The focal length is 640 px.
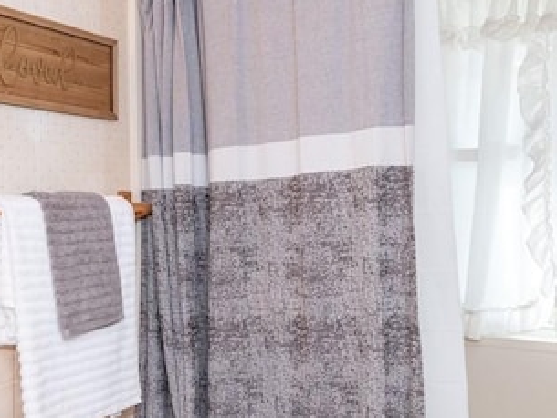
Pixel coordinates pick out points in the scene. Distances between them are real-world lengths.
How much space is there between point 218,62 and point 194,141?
217 mm

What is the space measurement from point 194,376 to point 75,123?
29.1 inches

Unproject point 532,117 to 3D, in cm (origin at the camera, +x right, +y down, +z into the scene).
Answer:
(82, -29, 212)

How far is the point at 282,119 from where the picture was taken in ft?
5.17

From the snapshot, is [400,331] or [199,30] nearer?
[400,331]

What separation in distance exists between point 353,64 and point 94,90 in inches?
28.4

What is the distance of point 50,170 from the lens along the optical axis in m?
1.62

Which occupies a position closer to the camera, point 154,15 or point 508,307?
point 154,15

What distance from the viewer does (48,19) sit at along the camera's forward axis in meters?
1.62

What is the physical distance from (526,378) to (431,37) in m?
1.30

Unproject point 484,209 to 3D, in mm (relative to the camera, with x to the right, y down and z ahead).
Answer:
(706, 2, 2219)

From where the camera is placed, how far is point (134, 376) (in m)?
1.63

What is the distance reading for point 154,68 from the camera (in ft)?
5.91

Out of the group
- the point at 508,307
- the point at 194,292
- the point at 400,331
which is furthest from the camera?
the point at 508,307

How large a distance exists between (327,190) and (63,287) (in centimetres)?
64

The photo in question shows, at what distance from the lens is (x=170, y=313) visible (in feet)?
5.66

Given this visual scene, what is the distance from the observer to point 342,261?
4.83ft

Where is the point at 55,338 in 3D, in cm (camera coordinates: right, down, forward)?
(-50, 29, 141)

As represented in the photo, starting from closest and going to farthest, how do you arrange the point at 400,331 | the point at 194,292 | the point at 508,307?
the point at 400,331 → the point at 194,292 → the point at 508,307

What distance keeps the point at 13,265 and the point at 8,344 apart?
0.20 meters

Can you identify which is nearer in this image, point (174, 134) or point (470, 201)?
point (174, 134)

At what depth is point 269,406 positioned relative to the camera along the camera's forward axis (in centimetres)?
157

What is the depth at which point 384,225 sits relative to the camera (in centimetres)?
142
